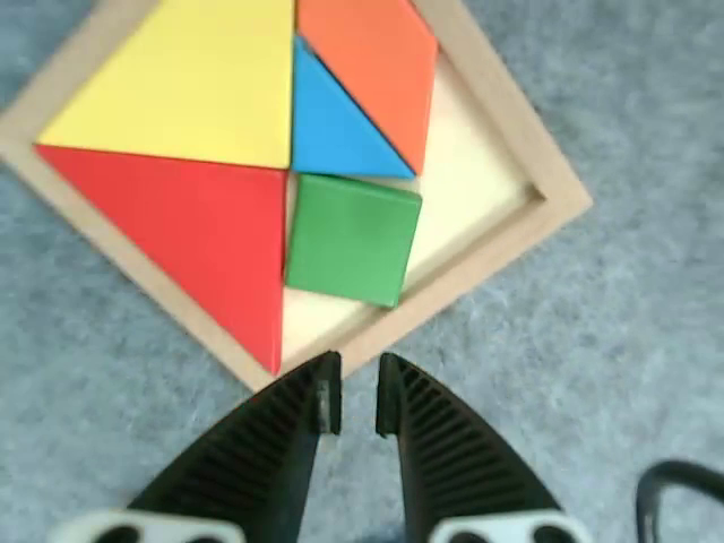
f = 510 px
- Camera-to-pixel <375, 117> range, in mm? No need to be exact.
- approx. 135mm
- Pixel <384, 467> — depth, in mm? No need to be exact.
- approx. 194mm
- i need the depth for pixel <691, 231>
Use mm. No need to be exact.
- approx. 157mm
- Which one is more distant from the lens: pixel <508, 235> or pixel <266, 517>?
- pixel <508, 235>
